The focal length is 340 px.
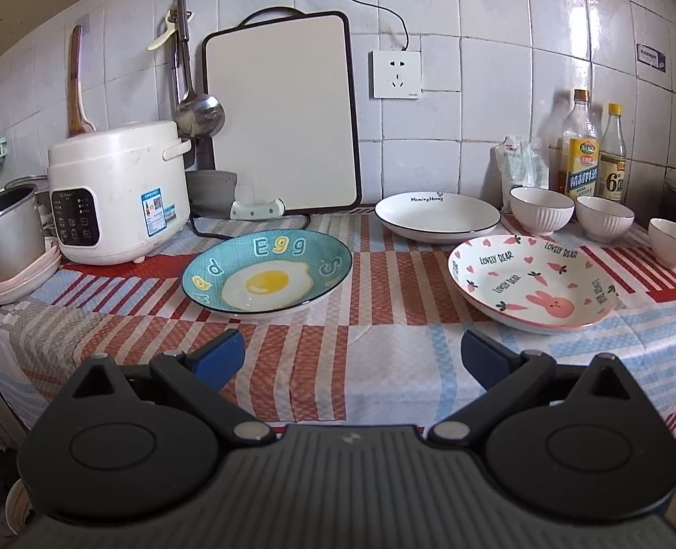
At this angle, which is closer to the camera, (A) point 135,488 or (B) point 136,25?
(A) point 135,488

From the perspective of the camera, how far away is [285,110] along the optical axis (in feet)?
1.75

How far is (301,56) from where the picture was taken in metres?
0.49

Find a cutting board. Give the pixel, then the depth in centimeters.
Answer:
(282,122), 54.4 centimeters

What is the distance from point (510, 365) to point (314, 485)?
0.08m

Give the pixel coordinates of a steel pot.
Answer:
[8,231]

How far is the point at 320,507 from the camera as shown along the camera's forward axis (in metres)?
0.04

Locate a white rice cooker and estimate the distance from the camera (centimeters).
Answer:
[117, 190], 39.2 centimeters

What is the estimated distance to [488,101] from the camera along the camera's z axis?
20.74 inches

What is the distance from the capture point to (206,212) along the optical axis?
0.62 m

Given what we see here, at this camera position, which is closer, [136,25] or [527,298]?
[527,298]

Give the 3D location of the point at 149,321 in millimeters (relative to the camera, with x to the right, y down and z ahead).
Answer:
(-211, 55, 337)

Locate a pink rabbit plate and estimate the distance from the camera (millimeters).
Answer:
(533, 283), 350 millimeters

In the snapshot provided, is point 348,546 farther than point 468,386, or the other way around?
point 468,386

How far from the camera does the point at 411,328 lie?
0.32m

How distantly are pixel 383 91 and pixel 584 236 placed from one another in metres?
0.44

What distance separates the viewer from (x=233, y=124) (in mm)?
550

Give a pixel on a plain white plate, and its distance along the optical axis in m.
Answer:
(437, 217), 0.549 m

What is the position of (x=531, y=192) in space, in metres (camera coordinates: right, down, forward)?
(0.344, -0.142, 0.524)

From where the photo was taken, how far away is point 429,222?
1.766ft

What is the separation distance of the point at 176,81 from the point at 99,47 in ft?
0.88

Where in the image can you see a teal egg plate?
(267, 274)

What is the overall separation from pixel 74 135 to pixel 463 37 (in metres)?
0.85
